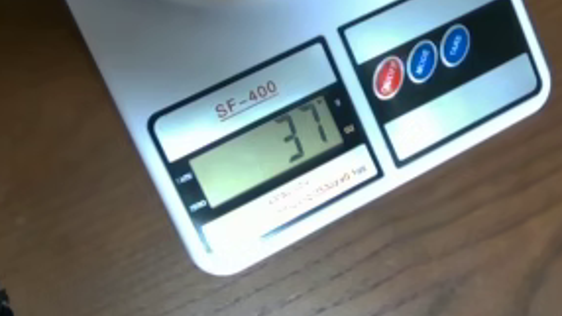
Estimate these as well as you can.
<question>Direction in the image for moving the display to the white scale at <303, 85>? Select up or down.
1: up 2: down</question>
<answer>1</answer>
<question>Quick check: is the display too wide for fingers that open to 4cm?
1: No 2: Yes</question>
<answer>1</answer>
